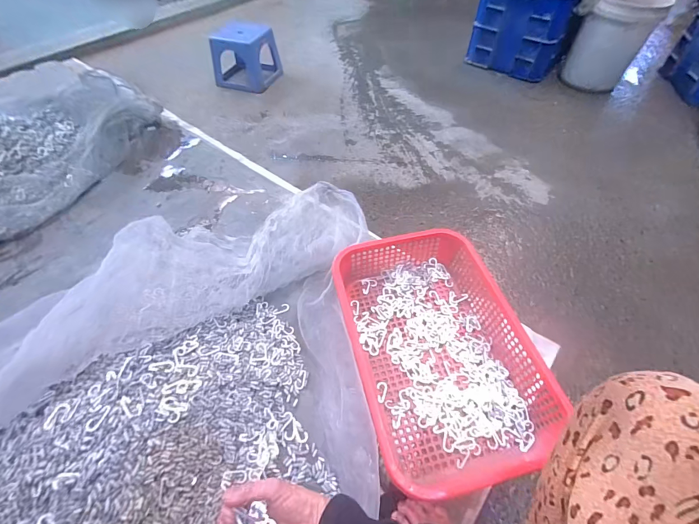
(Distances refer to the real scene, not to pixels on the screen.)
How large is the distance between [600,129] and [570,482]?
1.664 m

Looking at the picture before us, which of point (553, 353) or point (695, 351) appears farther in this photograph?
point (695, 351)

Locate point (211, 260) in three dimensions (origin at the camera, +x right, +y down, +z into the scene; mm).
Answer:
(-288, -4, 705)

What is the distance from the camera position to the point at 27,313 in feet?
2.122

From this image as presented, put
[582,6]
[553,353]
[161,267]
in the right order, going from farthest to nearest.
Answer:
[582,6]
[553,353]
[161,267]

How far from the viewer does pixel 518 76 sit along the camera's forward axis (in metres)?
1.726

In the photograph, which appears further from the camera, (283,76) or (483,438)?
(283,76)

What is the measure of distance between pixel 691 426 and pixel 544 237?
0.920 metres

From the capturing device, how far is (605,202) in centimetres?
117.8

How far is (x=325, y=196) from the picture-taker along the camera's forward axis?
94.0cm

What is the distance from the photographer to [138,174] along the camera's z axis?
102.8 centimetres

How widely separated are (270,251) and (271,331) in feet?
0.547

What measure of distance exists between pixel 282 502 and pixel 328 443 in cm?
20.5

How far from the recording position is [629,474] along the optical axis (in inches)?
9.82

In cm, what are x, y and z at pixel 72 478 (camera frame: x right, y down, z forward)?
(-37.1, 29.0, 45.0)

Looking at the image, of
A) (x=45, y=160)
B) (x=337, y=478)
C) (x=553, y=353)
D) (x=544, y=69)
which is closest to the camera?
(x=337, y=478)

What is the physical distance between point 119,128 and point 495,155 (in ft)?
4.520

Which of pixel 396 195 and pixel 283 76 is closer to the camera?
pixel 396 195

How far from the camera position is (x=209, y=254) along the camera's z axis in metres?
0.718

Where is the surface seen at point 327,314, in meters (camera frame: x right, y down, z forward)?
(-0.042, 0.102, 0.649)

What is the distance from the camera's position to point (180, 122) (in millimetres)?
1200

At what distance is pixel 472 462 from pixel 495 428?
2.82 inches

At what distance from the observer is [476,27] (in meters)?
1.734
